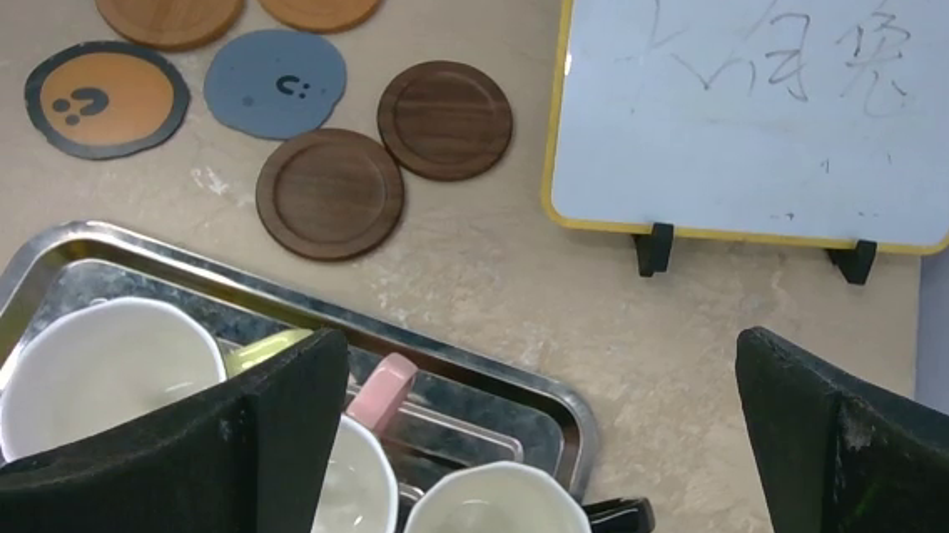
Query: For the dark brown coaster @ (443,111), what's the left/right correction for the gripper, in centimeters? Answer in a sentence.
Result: The TCP must translate sideways to align with the dark brown coaster @ (443,111), by 6.8 centimeters left.
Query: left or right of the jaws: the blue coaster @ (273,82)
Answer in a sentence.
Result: With the gripper as reference, the blue coaster @ (273,82) sits to the left.
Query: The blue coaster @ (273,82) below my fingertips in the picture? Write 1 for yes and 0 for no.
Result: 0.
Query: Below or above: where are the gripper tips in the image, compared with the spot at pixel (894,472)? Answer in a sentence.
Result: In the image, the gripper tips are above the spot at pixel (894,472).
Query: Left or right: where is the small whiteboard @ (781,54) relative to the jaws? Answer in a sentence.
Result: Horizontally, the small whiteboard @ (781,54) is offset from the gripper to the right.
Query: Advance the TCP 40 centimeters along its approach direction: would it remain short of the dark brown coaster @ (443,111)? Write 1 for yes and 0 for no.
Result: 0
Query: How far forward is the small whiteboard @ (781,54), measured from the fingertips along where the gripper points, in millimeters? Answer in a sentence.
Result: The small whiteboard @ (781,54) lies ahead of the gripper tips, along the gripper axis, by 276 millimeters.
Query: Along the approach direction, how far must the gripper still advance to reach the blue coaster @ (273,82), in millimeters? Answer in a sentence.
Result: Along the gripper's pointing direction, the blue coaster @ (273,82) lies ahead of the fingertips by 286 millimeters.
